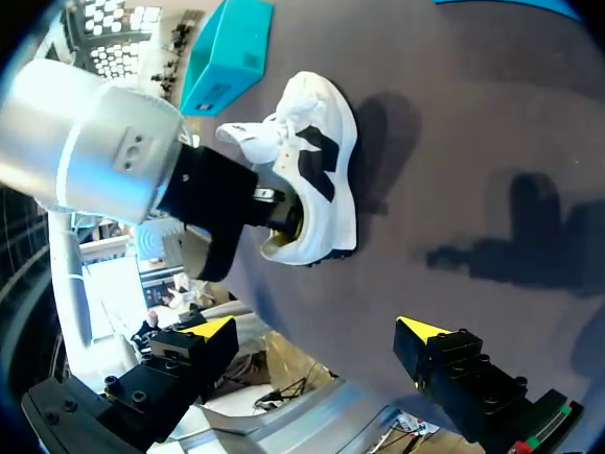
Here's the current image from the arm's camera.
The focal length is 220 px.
the shoe at pixel <318, 162> → point <361, 313> length:
229 millimeters.
farther from lens, the shoe at pixel <318, 162> or point <361, 313>:
Point <361, 313>.
viewer distance to point <358, 284>:
308 millimeters.
point <312, 249> distance from lens:
264 millimeters.
